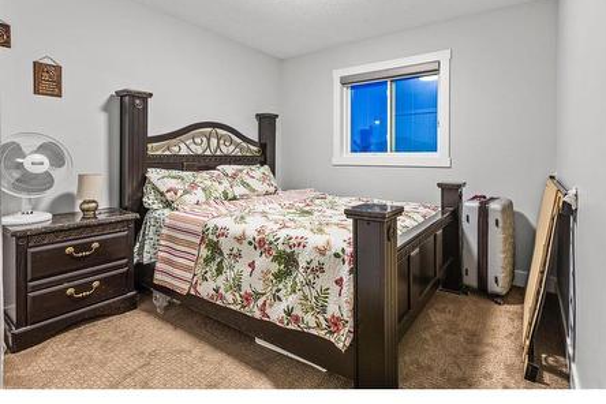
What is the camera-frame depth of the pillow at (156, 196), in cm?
261.5
